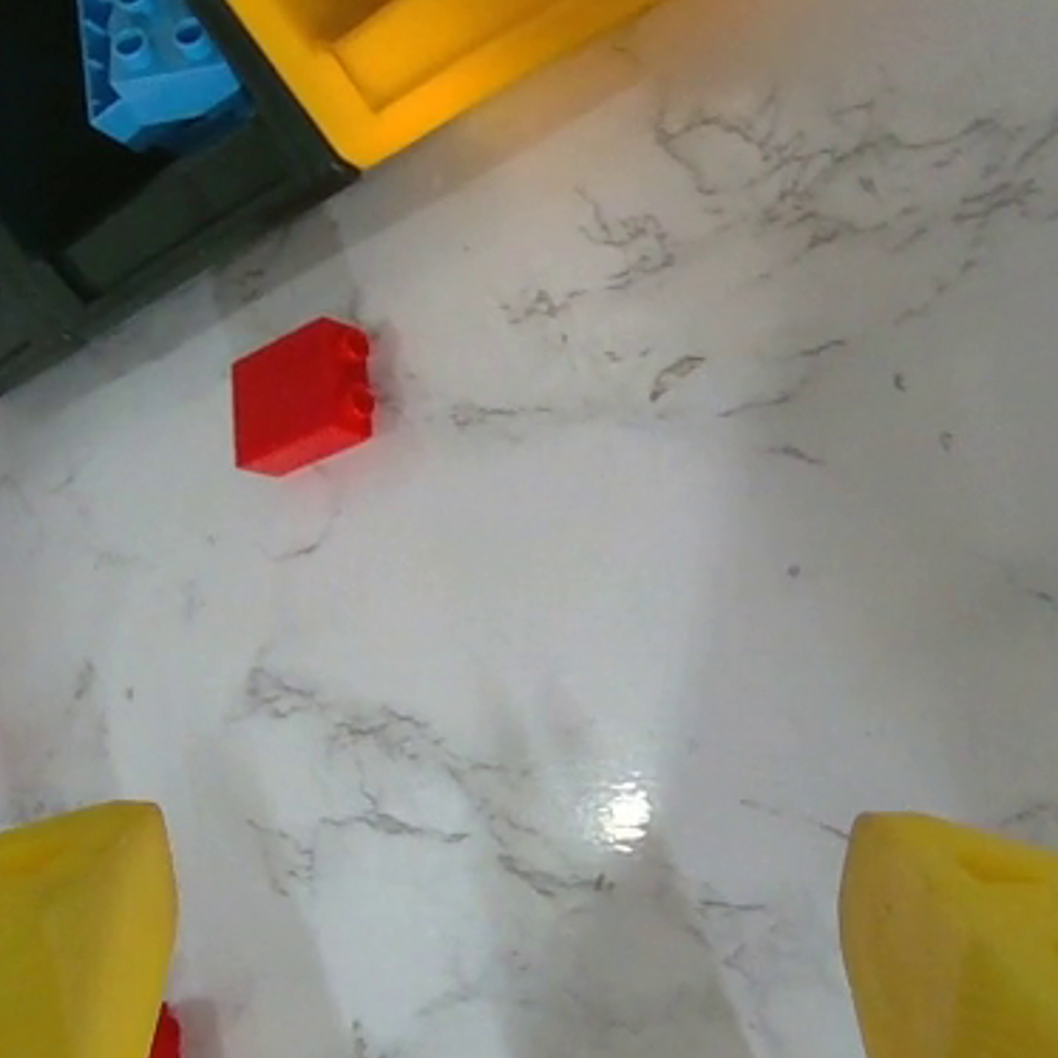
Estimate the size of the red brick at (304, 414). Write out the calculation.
True size ≈ 3.7 cm
Endpoints: (301, 328), (306, 467)
Size in the image = √((306 - 301)² + (467 - 328)²) = 139 px
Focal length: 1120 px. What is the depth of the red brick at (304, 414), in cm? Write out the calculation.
Depth = focal length × true size / size in the image = 1120 × 3.7 / 139 = 29.8 cm
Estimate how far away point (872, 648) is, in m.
0.201
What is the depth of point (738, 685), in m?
0.216
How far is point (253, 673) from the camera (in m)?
0.305
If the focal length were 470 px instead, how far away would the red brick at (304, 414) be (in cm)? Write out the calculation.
Depth = focal length × true size / size in the image = 470 × 3.7 / 139 = 12.5 cm
